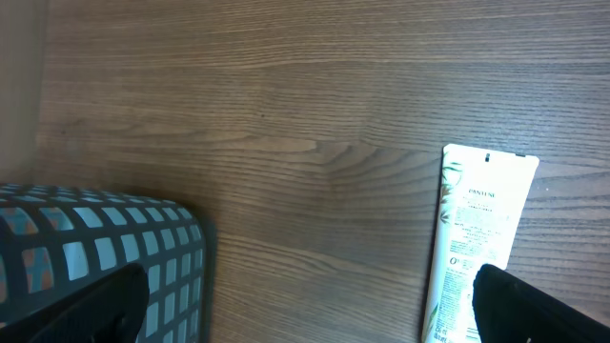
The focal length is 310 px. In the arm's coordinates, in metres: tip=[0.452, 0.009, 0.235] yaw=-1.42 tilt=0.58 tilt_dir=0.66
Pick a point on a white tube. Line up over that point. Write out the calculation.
White tube: pixel (488, 175)
Going straight down, the gripper lands at: (375, 215)
Gap right in the image ~ 0.103 m
Gap up in the image ~ 0.041 m
Image right, in the arm's axes = (cos(yaw), sin(yaw)) = (cos(-1.42), sin(-1.42)) = (0.150, -0.989)
Image up, in the arm's axes = (-sin(yaw), cos(yaw)) = (0.989, 0.150)
Move = gap right * image right + gap up * image up = 0.103 * (0.150, -0.989) + 0.041 * (0.989, 0.150) = (0.056, -0.096) m
Target = tip + move = (0.452, 0.009) + (0.056, -0.096) = (0.508, -0.087) m
Length of the move = sqrt(0.056**2 + (-0.096)**2) = 0.111 m
Lined up already (within 0.02 m)? 0.111 >= 0.02, so no
